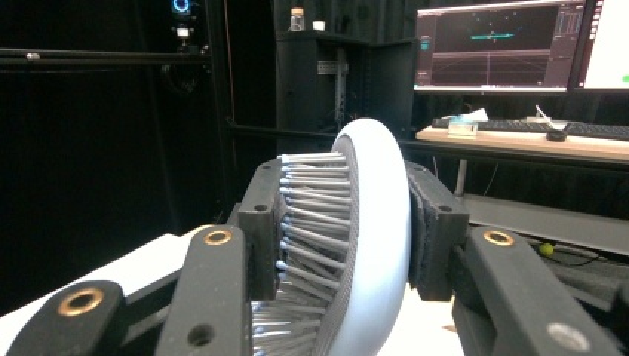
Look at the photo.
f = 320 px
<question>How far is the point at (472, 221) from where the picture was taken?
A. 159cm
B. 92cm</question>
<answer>A</answer>
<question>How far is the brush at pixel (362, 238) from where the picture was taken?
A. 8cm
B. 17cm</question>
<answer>A</answer>
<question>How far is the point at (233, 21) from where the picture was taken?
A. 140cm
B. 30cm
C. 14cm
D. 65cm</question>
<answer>A</answer>
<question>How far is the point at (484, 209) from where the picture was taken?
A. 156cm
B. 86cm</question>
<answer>A</answer>
